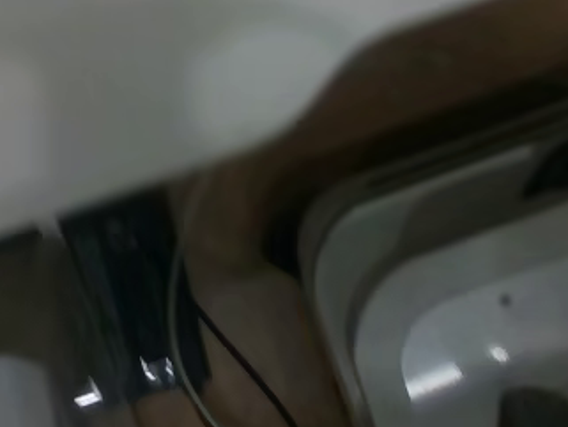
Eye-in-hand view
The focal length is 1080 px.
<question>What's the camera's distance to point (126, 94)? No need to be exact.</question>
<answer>400 millimeters</answer>
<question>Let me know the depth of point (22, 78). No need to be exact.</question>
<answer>393 millimeters</answer>
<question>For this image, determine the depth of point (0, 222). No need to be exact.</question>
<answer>405 millimeters</answer>
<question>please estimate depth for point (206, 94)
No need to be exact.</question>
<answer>405 millimeters</answer>
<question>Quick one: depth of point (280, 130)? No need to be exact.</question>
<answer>415 millimeters</answer>
